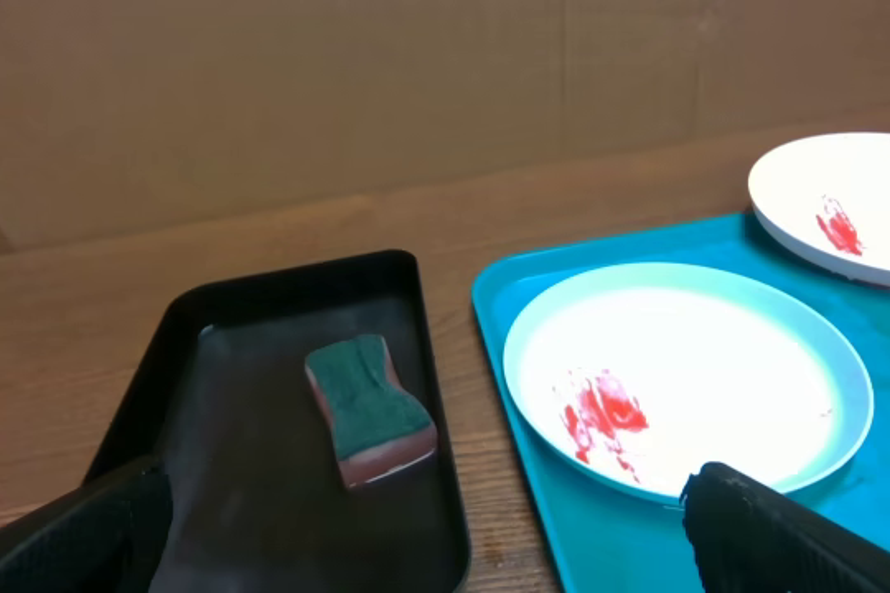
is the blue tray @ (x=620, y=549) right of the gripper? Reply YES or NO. YES
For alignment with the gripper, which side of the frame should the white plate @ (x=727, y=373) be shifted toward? left
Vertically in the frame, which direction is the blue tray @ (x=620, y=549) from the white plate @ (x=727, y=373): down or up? down
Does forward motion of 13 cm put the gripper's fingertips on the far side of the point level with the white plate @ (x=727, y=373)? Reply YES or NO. NO
